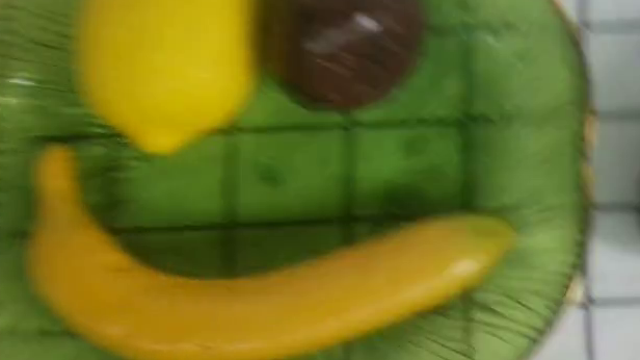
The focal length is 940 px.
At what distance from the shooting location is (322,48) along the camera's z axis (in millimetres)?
314

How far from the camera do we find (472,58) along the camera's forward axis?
1.226 feet

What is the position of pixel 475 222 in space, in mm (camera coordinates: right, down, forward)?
(56, 15, 337)

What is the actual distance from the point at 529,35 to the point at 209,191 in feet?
0.456

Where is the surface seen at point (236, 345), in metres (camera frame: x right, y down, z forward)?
(-0.028, 0.056, 0.324)

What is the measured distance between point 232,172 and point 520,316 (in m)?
0.123

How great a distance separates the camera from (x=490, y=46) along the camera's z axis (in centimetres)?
37.5

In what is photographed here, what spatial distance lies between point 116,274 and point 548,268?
0.514ft

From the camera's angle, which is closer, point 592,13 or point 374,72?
point 374,72

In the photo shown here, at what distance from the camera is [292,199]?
36.6 centimetres

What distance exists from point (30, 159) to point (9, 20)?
0.055 metres

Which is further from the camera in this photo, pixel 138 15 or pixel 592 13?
pixel 592 13

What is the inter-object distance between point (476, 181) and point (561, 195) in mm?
33

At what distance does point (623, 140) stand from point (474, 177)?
0.217 feet

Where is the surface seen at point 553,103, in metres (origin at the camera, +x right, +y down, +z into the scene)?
(0.090, -0.029, 0.357)

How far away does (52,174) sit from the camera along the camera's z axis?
35.4 cm

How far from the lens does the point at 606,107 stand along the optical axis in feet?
1.243

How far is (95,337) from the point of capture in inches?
13.05

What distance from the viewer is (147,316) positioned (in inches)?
12.90

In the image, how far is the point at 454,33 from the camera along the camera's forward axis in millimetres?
375
